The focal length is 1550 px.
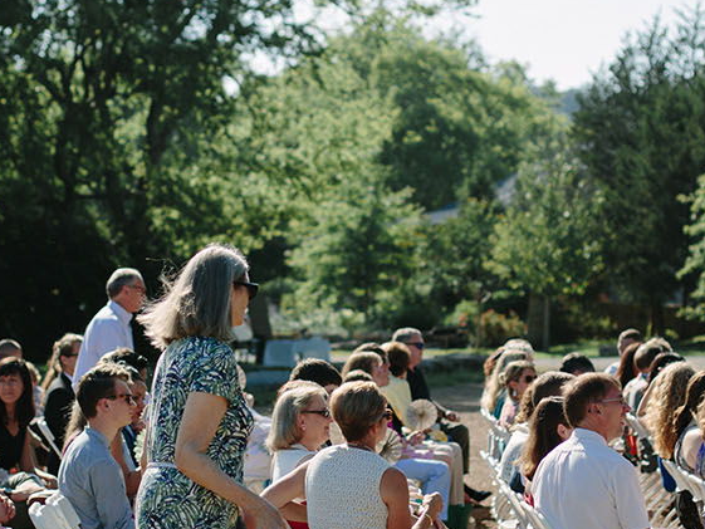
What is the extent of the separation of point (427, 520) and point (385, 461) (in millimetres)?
551

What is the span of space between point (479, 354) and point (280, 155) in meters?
6.96

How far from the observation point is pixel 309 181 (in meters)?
34.2

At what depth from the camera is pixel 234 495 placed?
15.0 ft

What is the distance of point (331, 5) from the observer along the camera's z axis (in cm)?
3301

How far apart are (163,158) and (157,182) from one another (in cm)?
53

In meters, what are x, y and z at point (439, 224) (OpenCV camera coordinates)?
(2.63, -1.23, 47.04)

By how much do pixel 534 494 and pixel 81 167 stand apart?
24.2m

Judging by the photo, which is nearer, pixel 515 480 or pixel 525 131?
pixel 515 480

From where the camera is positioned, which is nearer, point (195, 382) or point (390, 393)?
point (195, 382)

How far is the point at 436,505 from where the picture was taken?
772 centimetres

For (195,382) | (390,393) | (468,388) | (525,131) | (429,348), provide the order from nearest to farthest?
(195,382) < (390,393) < (468,388) < (429,348) < (525,131)

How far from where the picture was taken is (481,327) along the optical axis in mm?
43299

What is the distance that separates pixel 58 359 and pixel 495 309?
36.7 meters

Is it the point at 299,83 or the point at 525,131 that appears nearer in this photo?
the point at 299,83

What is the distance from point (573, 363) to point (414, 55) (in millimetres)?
66867

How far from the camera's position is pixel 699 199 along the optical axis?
42.9m

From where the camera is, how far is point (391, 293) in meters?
38.0

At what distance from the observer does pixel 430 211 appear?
7898 centimetres

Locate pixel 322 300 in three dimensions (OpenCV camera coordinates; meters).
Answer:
(-0.76, 0.91, 38.69)

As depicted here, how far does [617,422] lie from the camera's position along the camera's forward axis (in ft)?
20.9

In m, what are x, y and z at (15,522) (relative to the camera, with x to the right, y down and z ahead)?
(-1.92, 1.47, 8.82)

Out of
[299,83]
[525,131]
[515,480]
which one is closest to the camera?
[515,480]
